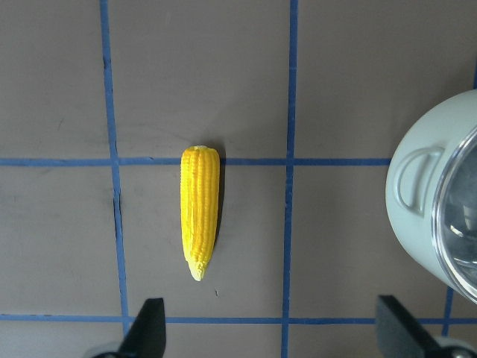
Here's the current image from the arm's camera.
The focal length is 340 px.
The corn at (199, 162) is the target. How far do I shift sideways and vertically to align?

About 6.3cm to the left and 5.1cm up.

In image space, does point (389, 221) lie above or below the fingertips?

In the image, point (389, 221) is above the fingertips.

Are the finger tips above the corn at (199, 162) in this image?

No.

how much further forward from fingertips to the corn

About 27.0cm, forward only.

